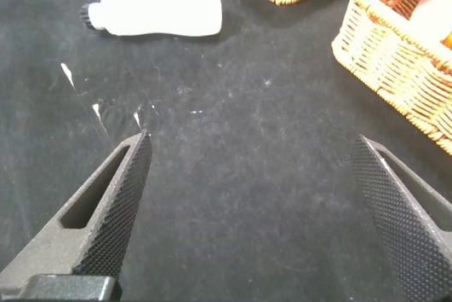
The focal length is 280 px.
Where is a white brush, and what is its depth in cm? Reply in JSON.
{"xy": [160, 17], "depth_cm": 28.3}
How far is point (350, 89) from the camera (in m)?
0.253
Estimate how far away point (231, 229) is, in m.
0.215
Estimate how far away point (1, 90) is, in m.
0.294
